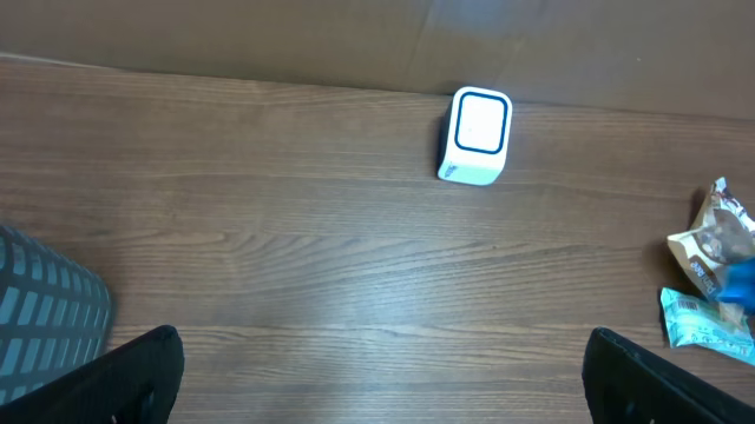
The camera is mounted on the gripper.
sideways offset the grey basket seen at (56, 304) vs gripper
Probably 28.5 centimeters left.

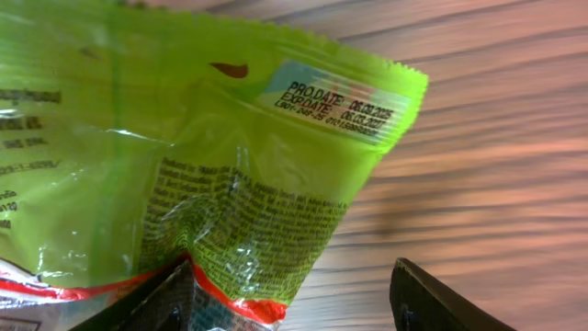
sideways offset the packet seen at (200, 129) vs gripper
Probably 2.6 centimeters left.

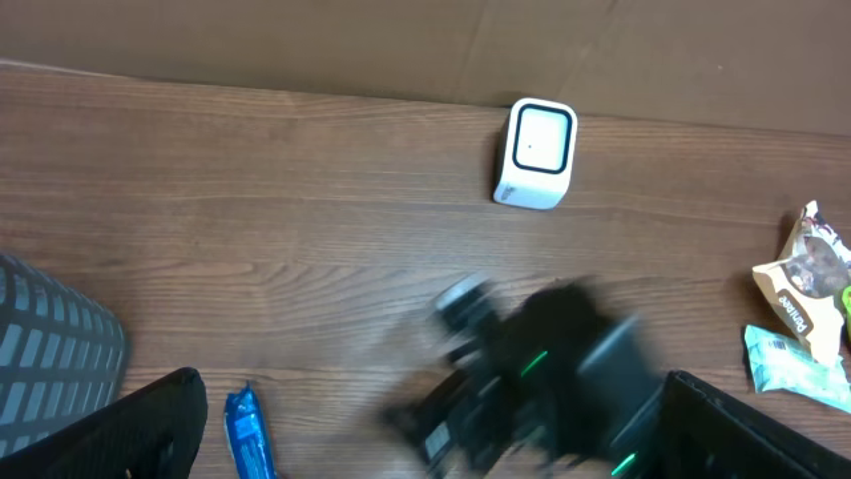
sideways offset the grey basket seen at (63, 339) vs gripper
Probably 28.4 centimeters left.

